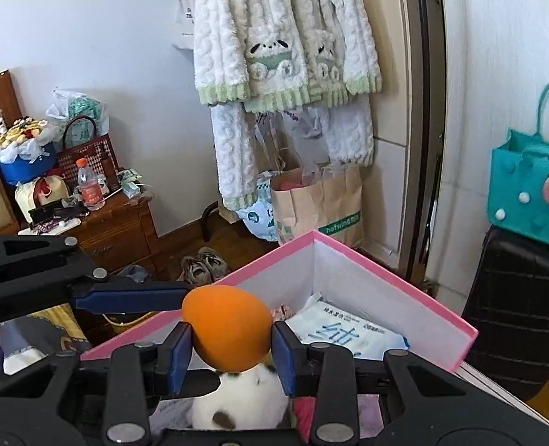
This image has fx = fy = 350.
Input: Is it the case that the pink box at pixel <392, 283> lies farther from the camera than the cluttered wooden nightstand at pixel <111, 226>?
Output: no
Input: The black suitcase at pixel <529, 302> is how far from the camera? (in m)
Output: 0.694 metres
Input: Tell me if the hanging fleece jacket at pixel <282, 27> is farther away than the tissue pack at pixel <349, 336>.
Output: yes
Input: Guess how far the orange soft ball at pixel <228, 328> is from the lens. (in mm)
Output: 135 millimetres
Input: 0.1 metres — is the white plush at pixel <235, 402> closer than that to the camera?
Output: no
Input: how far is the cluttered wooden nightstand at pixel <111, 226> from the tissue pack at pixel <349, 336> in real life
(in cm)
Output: 95.0 centimetres
